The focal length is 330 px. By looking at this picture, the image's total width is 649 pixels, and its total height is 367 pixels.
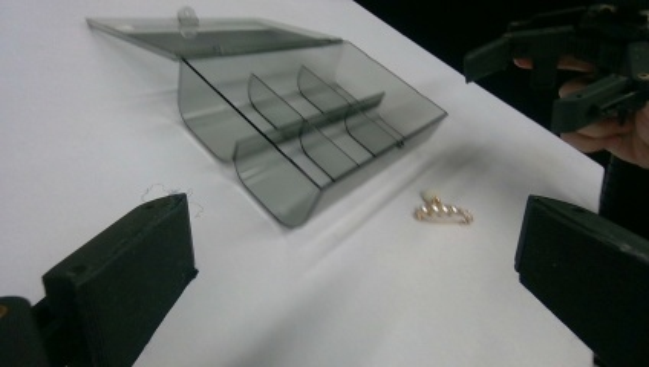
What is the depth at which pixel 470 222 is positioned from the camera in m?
0.271

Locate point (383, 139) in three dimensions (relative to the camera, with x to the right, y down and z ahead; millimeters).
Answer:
(54, -41, 308)

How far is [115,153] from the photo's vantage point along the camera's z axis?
7.52 inches

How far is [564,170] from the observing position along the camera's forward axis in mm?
426

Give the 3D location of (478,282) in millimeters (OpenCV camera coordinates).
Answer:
(107, 69, 230)

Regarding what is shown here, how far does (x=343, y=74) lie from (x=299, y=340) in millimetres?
263

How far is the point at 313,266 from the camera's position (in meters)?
0.189

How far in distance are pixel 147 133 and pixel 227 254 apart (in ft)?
0.324

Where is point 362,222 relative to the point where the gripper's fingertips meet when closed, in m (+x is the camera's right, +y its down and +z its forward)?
(0.016, 0.019, 0.113)

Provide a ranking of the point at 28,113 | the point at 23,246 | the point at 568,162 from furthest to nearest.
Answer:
1. the point at 568,162
2. the point at 28,113
3. the point at 23,246

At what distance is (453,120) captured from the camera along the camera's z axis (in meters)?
0.402

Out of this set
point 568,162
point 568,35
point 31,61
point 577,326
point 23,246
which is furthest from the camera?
point 568,162

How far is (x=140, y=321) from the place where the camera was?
65 mm

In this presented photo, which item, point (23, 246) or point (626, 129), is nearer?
point (23, 246)

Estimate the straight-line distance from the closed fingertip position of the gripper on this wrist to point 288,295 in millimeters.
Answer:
82

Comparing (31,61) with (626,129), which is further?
(626,129)

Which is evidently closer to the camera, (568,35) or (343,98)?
(568,35)

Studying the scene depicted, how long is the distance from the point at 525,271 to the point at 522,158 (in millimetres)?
383

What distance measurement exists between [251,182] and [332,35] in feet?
1.020

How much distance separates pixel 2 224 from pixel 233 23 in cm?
29.5

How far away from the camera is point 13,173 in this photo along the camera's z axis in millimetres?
161

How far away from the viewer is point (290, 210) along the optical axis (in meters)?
0.190

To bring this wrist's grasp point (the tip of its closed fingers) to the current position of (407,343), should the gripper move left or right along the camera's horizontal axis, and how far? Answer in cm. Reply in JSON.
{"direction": "right", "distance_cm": 3.5}

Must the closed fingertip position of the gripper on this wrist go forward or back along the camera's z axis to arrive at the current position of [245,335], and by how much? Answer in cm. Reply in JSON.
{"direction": "forward", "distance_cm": 3.7}

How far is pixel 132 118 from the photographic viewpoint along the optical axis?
214 mm

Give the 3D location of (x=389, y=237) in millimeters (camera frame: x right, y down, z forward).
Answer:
(44, 37, 227)

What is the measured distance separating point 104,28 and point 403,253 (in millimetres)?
289
